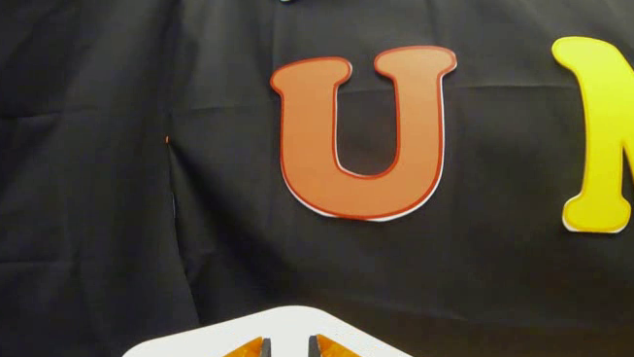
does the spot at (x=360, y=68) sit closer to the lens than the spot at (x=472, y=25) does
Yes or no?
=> No.
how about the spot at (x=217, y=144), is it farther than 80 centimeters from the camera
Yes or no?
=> No.
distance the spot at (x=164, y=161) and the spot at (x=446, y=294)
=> The distance of the spot at (x=164, y=161) from the spot at (x=446, y=294) is about 61.8 centimeters.
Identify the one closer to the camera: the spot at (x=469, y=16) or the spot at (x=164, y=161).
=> Of the two, the spot at (x=469, y=16) and the spot at (x=164, y=161), the one nearest the camera is the spot at (x=469, y=16).
